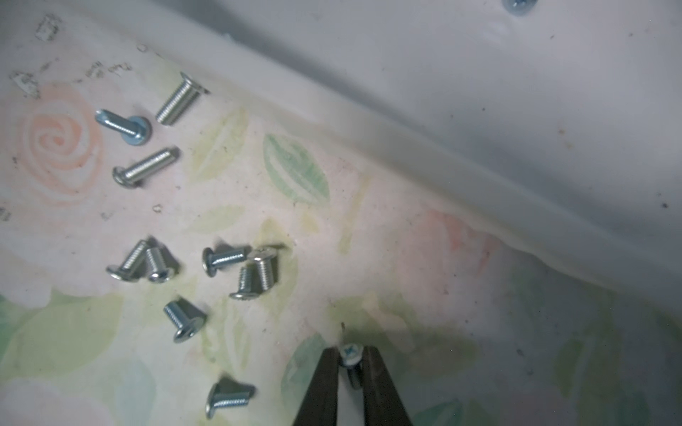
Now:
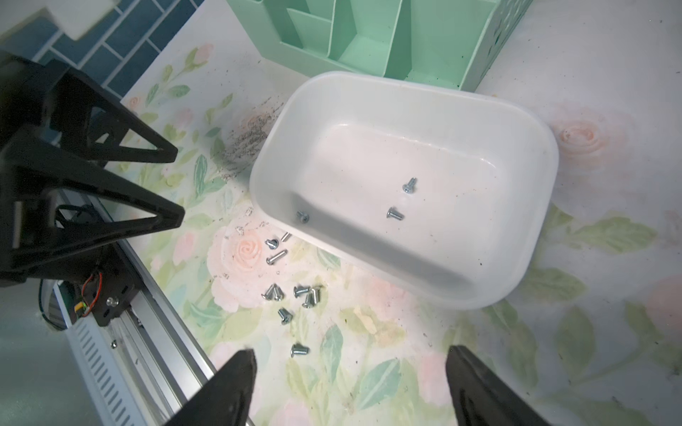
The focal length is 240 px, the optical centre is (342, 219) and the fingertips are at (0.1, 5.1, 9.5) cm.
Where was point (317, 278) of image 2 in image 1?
[268, 226]
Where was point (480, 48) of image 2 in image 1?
out of view
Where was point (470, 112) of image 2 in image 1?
out of view
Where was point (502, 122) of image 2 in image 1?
out of view
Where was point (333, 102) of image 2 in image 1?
out of view
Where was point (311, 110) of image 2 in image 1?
out of view
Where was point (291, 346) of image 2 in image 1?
[208, 383]
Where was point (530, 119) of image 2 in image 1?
out of view
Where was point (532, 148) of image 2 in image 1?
out of view
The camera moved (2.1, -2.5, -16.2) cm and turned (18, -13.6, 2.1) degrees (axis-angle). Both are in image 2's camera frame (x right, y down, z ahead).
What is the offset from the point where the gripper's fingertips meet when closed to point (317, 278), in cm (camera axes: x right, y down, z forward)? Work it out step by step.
Match in image 1: (268, 226)
Lens distortion: small, but non-square pixels can throw off triangulation
Estimated depth ≈ 26.5 cm
Right of the camera ≈ -2.8 cm
Down from the camera ≈ 6.1 cm
Offset = (right, down, depth) - fingertips = (-2.8, 6.1, 26.5) - (0.1, 5.1, 9.5) = (-2.9, 1.0, 17.0) cm
Between the fingers? no
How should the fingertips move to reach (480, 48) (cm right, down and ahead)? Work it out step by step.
Match in image 1: out of view, so can't triangulate
Estimated depth ≈ 21.2 cm
Right of the camera ≈ 12.1 cm
Down from the camera ≈ -14.1 cm
Offset = (right, down, depth) - fingertips = (12.1, -14.1, 21.2) - (0.1, 5.1, 9.5) = (12.0, -19.2, 11.7) cm
Between the fingers? no
